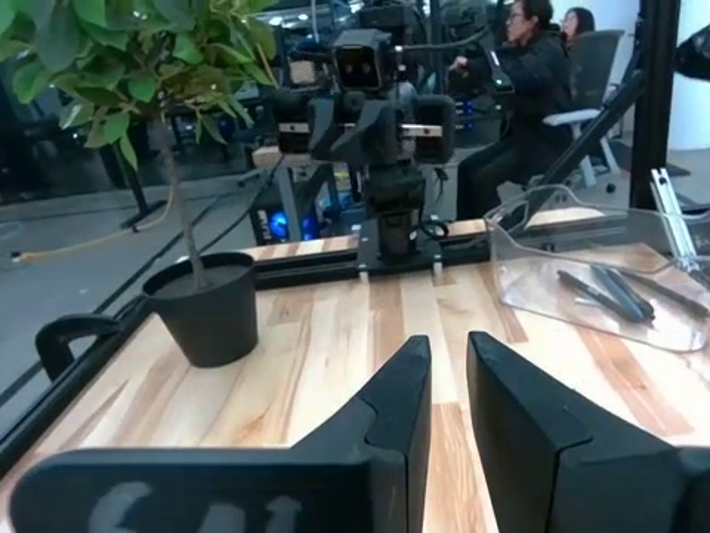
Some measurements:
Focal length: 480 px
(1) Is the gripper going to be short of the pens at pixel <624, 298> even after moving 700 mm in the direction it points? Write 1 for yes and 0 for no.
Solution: 0
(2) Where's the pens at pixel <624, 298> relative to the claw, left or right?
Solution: Right.
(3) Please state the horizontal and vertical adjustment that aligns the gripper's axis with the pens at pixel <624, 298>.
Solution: Right: 211 mm; down: 132 mm.
